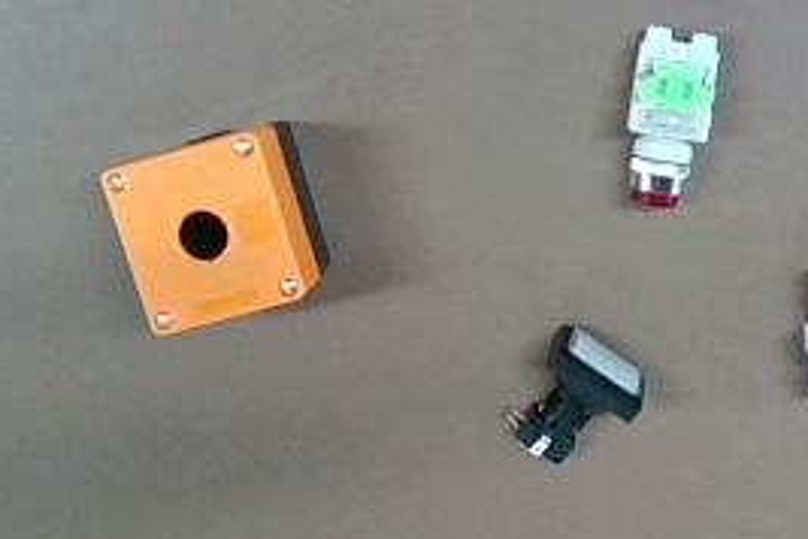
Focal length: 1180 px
What's the actual width across the orange box?
A) 0.053 m
B) 0.084 m
C) 0.135 m
Answer: B
